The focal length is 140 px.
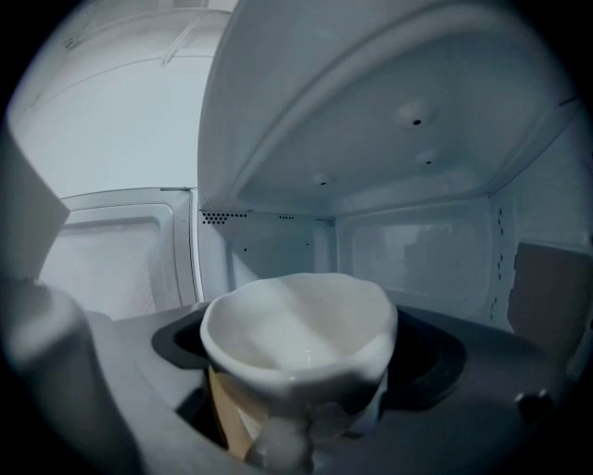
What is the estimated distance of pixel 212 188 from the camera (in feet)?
0.318

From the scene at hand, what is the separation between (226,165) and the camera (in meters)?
0.068

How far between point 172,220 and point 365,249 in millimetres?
331

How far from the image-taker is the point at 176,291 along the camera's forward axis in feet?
0.465

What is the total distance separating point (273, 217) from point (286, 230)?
37 mm

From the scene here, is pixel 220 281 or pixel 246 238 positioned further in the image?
pixel 246 238

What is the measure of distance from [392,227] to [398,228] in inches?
0.48

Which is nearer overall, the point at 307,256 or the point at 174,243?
the point at 174,243

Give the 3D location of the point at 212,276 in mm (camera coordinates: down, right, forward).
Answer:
(51, -113, 162)

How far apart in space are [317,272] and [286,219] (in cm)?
13.6

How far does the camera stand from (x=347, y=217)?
29.4 cm

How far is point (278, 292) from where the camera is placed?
0.108m

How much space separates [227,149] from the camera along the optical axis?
2.14 inches

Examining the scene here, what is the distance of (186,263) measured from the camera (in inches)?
5.89

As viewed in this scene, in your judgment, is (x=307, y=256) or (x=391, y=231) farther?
(x=307, y=256)

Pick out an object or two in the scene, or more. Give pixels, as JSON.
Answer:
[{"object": "white cup", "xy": [297, 324]}]

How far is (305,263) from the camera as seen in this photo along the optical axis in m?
0.284

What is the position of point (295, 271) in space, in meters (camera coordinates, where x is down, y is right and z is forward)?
(0.068, -0.008, 0.267)
